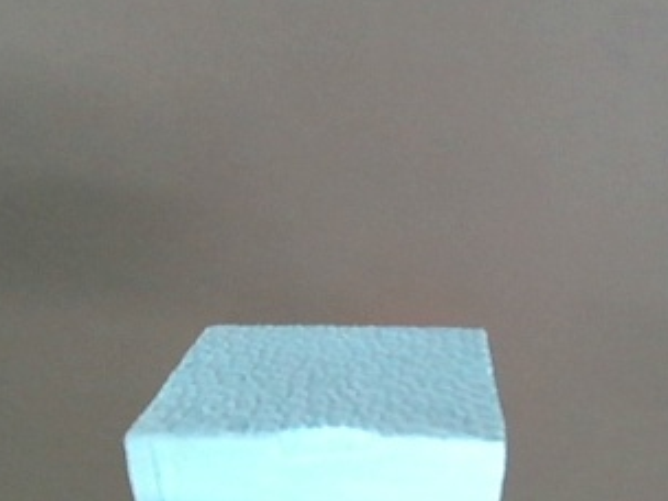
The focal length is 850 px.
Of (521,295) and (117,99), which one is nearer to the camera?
(117,99)

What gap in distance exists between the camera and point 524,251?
0.546 m

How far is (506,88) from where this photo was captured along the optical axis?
50.8 centimetres

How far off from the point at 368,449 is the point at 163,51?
1.369ft

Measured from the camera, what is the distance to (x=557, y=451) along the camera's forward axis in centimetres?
60.1

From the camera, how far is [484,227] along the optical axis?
21.28 inches

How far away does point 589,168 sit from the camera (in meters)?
0.525

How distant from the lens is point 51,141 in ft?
1.720

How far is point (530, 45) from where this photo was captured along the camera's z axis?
49.8 centimetres

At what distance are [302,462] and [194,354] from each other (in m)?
0.046

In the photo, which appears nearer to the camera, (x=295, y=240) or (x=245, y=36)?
(x=245, y=36)

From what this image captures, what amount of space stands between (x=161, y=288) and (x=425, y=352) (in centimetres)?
41.1

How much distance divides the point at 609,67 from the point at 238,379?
16.44 inches

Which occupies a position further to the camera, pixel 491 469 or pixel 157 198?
pixel 157 198

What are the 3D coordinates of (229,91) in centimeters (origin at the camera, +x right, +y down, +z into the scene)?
(-6.2, -9.5, 51.1)

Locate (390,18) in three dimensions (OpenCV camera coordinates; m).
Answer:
(0.033, -0.134, 0.494)

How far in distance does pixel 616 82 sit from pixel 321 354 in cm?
39.9

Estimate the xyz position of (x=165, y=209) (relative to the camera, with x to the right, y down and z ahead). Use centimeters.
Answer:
(-10.5, -2.5, 53.9)

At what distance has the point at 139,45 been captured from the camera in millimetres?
502

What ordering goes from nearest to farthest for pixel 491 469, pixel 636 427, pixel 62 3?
pixel 491 469, pixel 62 3, pixel 636 427

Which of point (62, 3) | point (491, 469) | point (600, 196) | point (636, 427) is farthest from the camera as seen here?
point (636, 427)

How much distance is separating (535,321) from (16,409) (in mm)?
360

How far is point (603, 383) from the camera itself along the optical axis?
1.905 ft
